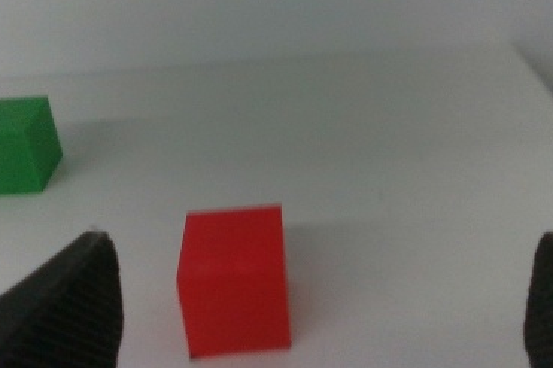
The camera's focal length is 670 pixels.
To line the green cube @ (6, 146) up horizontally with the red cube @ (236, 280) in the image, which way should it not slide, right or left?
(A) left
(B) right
(A)

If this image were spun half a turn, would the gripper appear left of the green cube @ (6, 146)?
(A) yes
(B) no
(A)

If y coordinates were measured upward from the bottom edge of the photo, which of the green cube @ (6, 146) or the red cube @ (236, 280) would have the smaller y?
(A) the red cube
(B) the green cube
(A)

